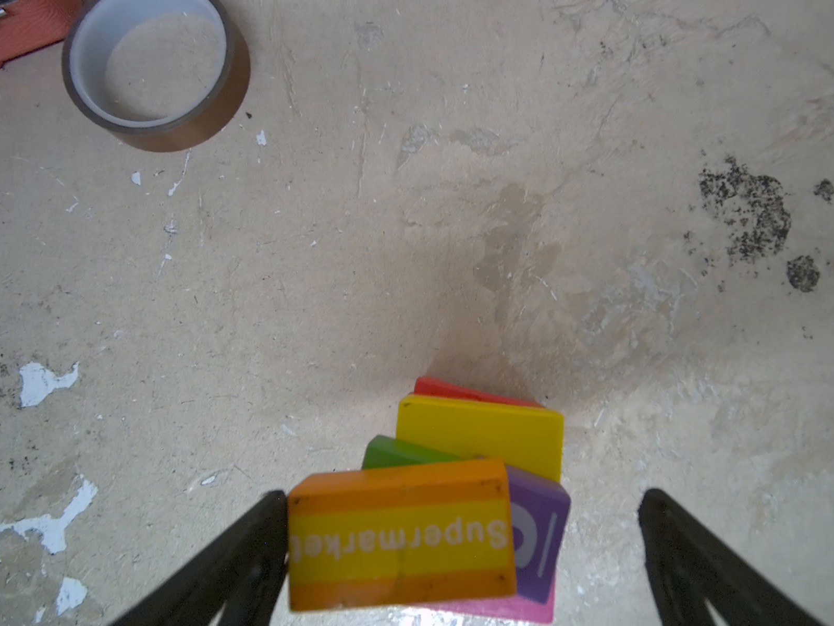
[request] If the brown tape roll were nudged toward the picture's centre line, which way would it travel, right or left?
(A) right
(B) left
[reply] A
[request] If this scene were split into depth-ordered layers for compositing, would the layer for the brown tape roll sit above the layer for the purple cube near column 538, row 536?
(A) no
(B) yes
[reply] A
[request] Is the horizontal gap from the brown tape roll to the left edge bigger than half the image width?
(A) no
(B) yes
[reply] A
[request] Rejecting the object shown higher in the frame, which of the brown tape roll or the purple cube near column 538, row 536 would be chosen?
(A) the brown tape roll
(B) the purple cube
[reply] B
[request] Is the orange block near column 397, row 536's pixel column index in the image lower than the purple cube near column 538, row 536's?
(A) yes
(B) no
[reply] A
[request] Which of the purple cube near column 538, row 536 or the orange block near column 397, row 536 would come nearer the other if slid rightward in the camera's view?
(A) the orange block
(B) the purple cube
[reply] A
